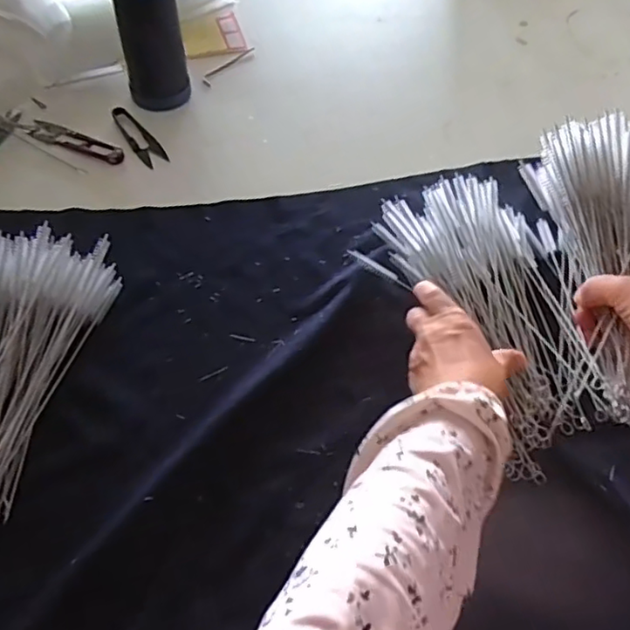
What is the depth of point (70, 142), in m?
0.65
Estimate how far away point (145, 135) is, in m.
0.66
